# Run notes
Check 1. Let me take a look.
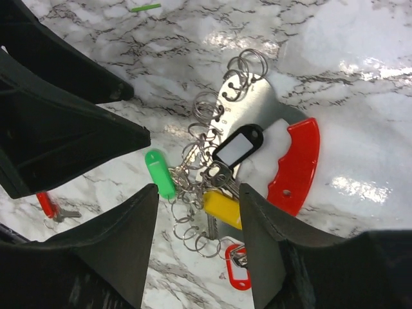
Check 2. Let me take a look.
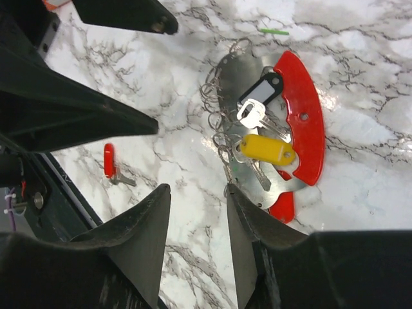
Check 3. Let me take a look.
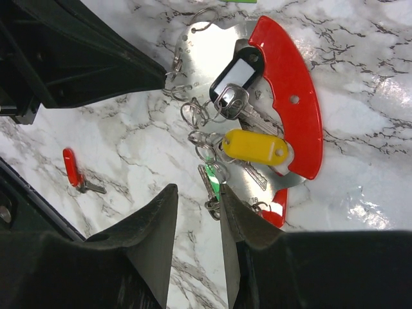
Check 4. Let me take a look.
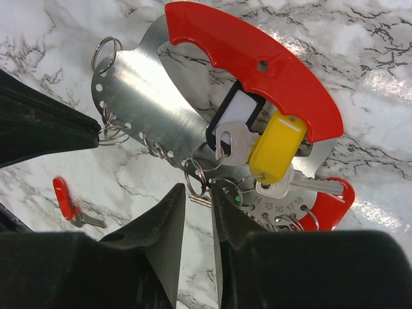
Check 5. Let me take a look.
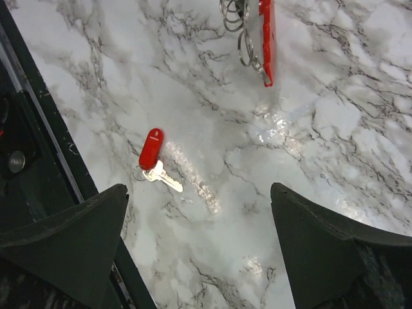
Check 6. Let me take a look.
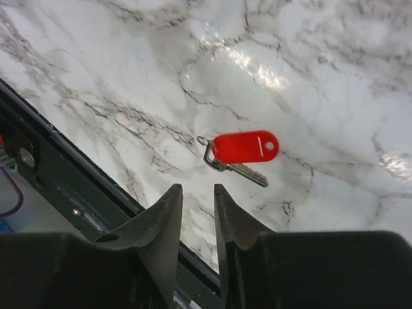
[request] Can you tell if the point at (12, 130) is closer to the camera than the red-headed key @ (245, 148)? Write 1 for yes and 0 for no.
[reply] 0
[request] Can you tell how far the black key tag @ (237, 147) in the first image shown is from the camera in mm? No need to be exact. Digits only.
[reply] 196
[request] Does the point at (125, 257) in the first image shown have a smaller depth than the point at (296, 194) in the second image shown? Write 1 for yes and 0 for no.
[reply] 1
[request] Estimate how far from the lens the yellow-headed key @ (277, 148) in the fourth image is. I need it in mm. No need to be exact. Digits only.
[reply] 143
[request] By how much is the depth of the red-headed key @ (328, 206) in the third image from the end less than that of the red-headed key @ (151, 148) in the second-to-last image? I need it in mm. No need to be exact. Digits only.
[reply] 129
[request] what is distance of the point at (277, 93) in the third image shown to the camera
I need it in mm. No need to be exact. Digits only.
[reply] 177
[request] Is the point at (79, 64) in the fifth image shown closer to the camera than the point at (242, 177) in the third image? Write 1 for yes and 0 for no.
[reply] 0
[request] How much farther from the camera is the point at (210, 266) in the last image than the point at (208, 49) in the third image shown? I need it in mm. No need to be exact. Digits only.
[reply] 64
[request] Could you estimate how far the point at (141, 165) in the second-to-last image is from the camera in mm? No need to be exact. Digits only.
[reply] 283
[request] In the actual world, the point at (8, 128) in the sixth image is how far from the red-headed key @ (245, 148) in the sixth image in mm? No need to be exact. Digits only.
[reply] 341
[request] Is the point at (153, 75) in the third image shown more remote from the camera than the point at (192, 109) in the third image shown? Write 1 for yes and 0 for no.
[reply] 0
